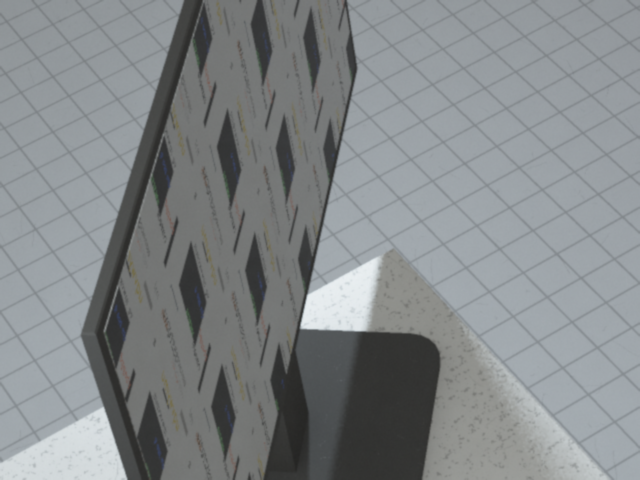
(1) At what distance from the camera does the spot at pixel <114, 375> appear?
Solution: 1.1 m
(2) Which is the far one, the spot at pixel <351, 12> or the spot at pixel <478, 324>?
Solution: the spot at pixel <351, 12>
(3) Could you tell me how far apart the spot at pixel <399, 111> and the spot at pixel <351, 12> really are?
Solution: 0.2 m
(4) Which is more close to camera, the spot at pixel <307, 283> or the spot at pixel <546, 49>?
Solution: the spot at pixel <307, 283>
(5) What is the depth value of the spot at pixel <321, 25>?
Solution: 1.5 m
